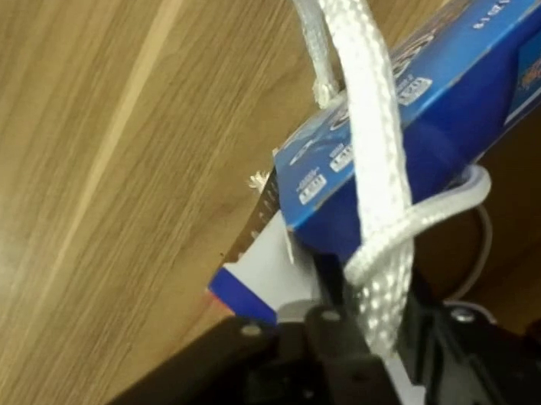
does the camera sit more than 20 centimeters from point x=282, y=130 yes
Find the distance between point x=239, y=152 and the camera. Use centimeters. 39.5 centimeters from the camera.
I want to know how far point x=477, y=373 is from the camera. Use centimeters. I'd estimate 10.3 centimeters.
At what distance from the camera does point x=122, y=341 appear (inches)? It's roughly 16.7 inches from the lens.
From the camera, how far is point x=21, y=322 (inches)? The camera is 16.7 inches from point x=21, y=322.
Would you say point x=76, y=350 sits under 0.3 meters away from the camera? no
